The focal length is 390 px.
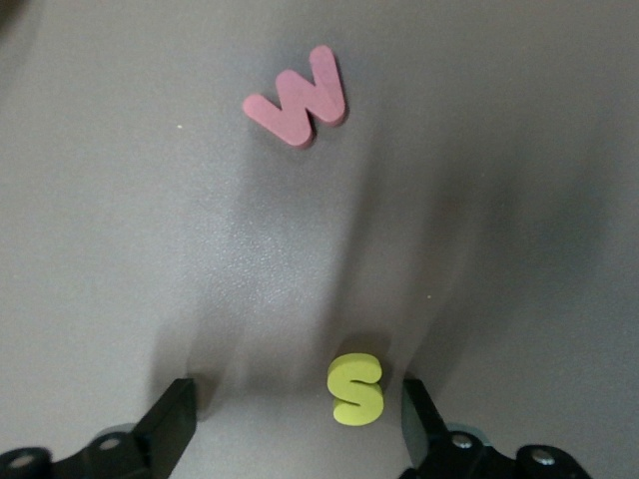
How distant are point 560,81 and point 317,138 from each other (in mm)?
87

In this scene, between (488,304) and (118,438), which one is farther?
(488,304)

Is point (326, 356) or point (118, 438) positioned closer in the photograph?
point (118, 438)

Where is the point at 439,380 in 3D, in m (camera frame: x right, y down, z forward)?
(0.044, 0.051, 0.144)

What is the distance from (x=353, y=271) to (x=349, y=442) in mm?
66

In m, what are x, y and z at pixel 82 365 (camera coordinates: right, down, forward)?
(-0.094, 0.048, 0.150)

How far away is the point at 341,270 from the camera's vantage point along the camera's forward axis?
143 mm

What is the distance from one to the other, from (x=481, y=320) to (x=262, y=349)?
82mm

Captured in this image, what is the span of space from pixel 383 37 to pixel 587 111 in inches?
2.98

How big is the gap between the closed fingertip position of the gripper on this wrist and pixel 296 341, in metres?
0.032

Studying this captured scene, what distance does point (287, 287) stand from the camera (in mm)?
144

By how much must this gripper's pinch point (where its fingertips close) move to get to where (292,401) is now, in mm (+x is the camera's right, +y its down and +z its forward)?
(-1, -2, -17)

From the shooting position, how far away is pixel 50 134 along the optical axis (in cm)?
14.4

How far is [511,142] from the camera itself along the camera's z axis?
0.136 m

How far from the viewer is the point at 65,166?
0.145 m

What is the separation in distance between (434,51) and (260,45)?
0.203ft

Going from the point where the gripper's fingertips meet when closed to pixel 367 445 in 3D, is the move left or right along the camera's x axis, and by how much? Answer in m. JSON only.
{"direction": "right", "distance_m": 0.028}

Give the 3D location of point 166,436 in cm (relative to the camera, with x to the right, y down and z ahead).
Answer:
(-5.1, 6.3, 12.5)

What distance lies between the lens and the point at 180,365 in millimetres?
148

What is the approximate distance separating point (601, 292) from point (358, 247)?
0.292ft

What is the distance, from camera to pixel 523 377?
14.2 cm

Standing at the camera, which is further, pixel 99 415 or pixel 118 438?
pixel 99 415

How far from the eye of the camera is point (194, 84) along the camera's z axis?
14.0 centimetres

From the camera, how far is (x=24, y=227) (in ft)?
0.483

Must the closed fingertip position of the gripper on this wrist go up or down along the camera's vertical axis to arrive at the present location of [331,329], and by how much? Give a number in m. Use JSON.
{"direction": "up", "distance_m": 0.030}
